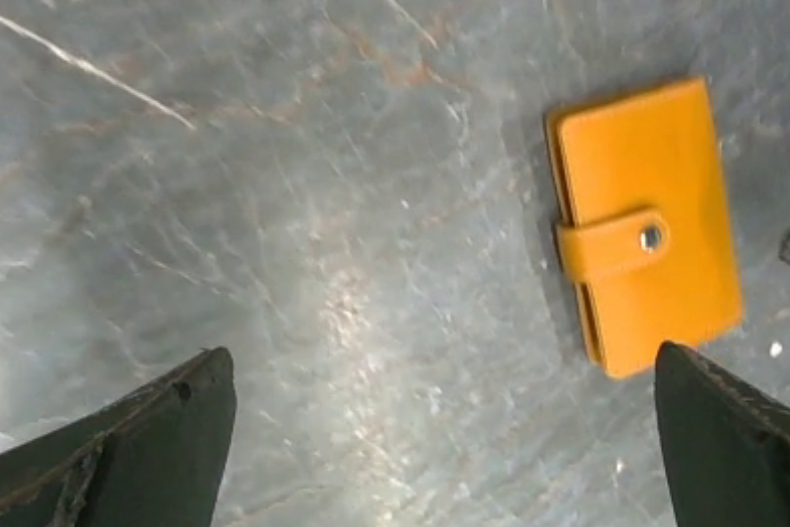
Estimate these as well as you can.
Q: What's the depth to the card holder near (644, 232)? Measure in inches. No need to be exact. Digits only.
A: 12
Q: Guess how far the narrow leather snap strap near (604, 250) is from the lens. Measure in inches. No need to be exact. Digits only.
A: 12
Q: Lateral offset, tool tip to the narrow leather snap strap near (604, 250)? Measure in inches. No need to be exact. Digits only. Use signs: + is right.
A: 2
Q: From the wrist camera, does the card holder near (644, 232) show up left or right of the gripper?
A: right
